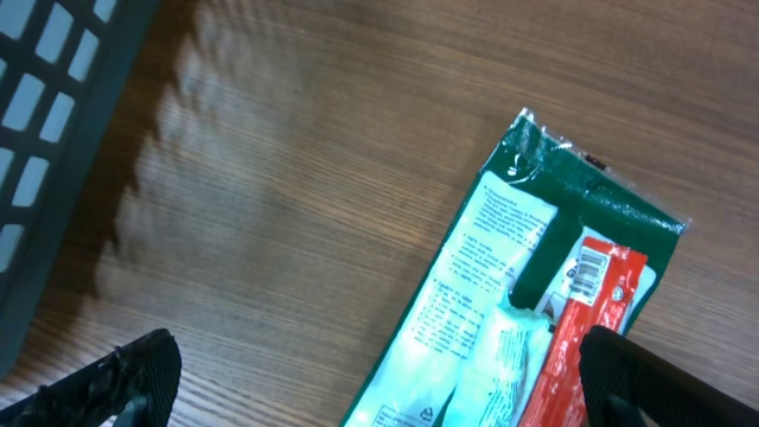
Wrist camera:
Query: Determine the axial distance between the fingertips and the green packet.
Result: 15.4 centimeters
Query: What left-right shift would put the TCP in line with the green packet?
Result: Right by 10.5 centimeters
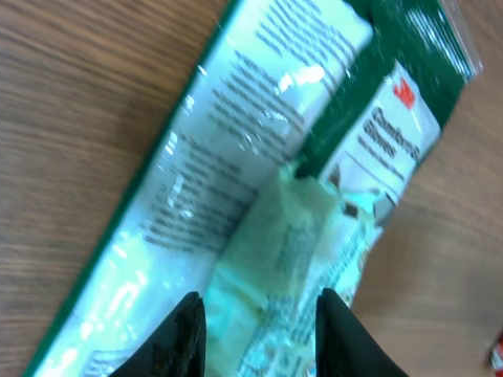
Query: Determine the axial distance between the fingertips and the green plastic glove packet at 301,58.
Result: 6.7 centimeters
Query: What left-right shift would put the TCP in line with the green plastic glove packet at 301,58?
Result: Right by 1.6 centimeters
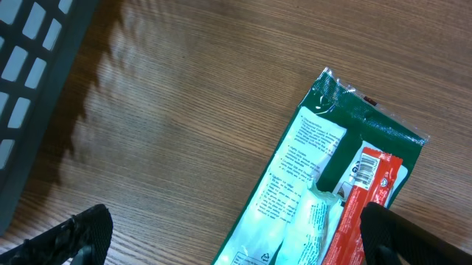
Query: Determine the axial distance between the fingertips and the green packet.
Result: 15.4 centimeters
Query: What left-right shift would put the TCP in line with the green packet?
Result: Right by 10.7 centimeters
